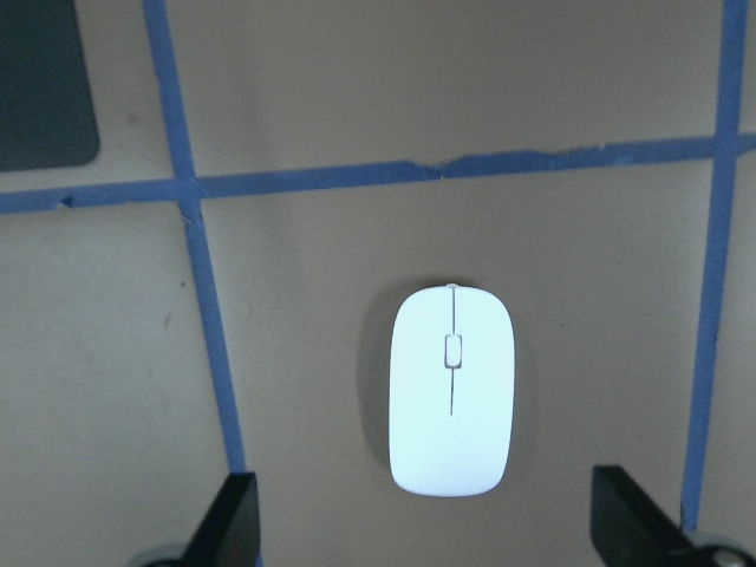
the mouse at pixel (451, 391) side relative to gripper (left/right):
Right
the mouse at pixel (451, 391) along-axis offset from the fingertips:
4 in
